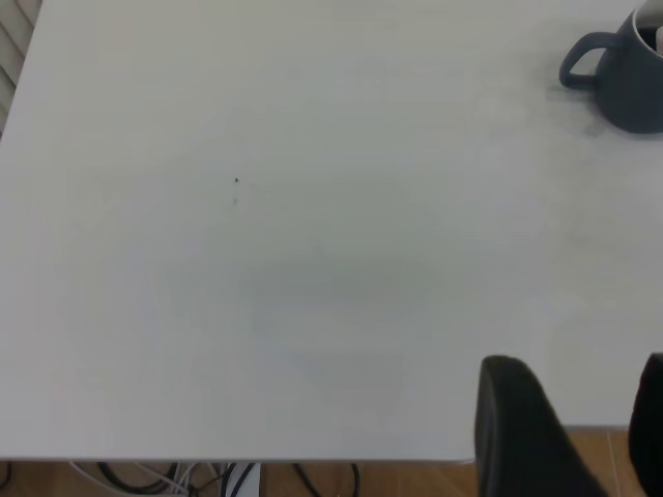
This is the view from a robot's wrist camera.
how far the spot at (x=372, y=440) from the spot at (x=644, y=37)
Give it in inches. 15.5
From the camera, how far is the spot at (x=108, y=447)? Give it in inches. 17.7
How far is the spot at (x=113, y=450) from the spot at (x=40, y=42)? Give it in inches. 15.6
